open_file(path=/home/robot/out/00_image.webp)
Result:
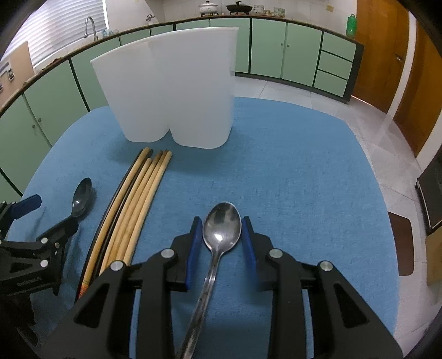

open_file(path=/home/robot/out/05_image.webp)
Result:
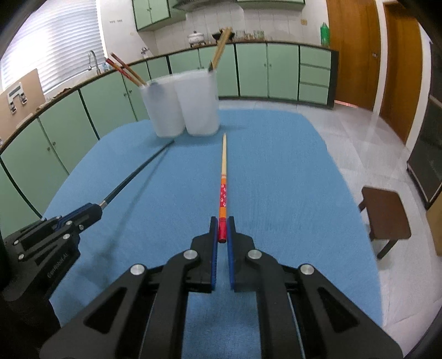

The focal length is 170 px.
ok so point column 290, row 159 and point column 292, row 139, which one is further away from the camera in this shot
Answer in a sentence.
Out of point column 290, row 159 and point column 292, row 139, the one further from the camera is point column 292, row 139.

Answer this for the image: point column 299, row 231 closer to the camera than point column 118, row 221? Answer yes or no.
yes

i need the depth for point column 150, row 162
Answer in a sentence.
Measured from the camera, point column 150, row 162 is 11.2 inches away.

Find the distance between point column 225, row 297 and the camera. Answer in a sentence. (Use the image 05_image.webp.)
The distance between the camera and point column 225, row 297 comes out to 4.9 inches.

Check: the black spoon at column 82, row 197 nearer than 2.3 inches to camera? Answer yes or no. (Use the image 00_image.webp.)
no

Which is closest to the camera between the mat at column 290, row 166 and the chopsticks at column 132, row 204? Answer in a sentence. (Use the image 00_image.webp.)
Depth-wise, of the mat at column 290, row 166 and the chopsticks at column 132, row 204, the nearer is the chopsticks.

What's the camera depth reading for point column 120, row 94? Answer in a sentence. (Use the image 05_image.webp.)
The range from the camera to point column 120, row 94 is 50.6 inches.

